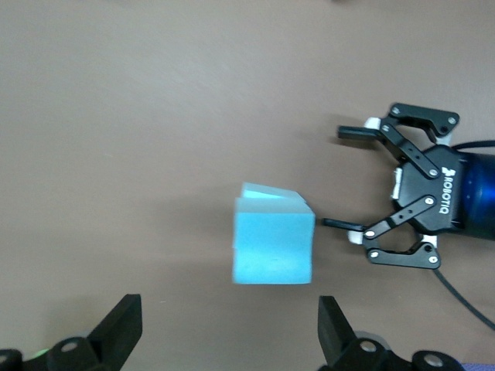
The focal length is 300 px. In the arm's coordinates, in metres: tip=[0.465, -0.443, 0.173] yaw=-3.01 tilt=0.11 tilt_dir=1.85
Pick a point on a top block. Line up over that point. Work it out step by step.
Top block: at (274, 249)
Going straight down, the gripper lands at: (234, 255)
Offset right in the image ≈ 0.029 m
Offset up in the image ≈ 0.004 m
Image right, in the arm's axes = (cos(yaw), sin(yaw)) = (cos(-3.01), sin(-3.01)) = (-0.991, -0.131)
Image up, in the arm's axes = (-sin(yaw), cos(yaw)) = (0.131, -0.991)
Move = offset right · image right + offset up · image up = 0.029 · (-0.991, -0.131) + 0.004 · (0.131, -0.991) = (-0.028, -0.008) m
Target = tip + move = (0.465, -0.443) + (-0.028, -0.008) = (0.437, -0.451) m
Distance to move = √((-0.028)² + (-0.008)²) = 0.029 m
Lined up before moving (within 0.02 m)? 0.029 ≥ 0.02, so no
